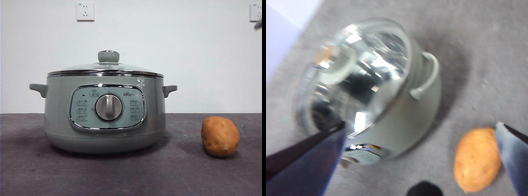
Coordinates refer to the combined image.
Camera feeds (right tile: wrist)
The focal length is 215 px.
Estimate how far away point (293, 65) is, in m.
0.756
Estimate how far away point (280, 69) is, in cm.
78.7
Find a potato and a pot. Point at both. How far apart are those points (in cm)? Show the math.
Potato: at (477, 160), depth ≈ 28.0 cm
Pot: at (399, 124), depth ≈ 31.5 cm
Offset in the image plane ≈ 11.3 cm
Depth offset = 31.5 − 28.0 = 3.5 cm
Total distance = √(offset in the image plane² + depth offset²) = √(11.3² + 3.5²) = 11.8 cm
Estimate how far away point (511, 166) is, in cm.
11.4
